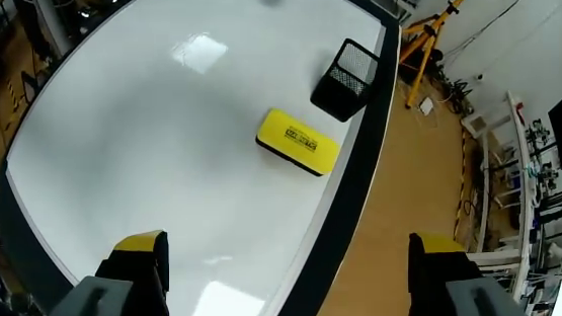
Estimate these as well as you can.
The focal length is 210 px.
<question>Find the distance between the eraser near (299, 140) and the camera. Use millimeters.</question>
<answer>Approximately 281 mm.</answer>
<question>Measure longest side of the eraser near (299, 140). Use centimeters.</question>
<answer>Approximately 11.2 cm.</answer>
